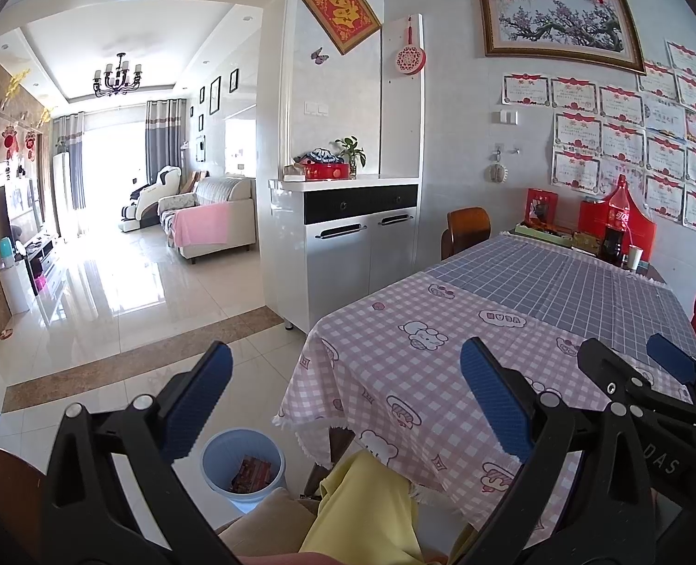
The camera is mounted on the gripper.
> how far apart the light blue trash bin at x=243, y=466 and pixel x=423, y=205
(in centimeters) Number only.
174.5
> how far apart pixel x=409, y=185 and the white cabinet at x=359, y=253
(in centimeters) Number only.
56.3
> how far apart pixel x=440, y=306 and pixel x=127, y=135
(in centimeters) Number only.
628.2
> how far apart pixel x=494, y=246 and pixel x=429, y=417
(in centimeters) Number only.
79.2
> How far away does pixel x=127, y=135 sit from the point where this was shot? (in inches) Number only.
149.2
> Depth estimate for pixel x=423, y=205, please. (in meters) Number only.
1.800
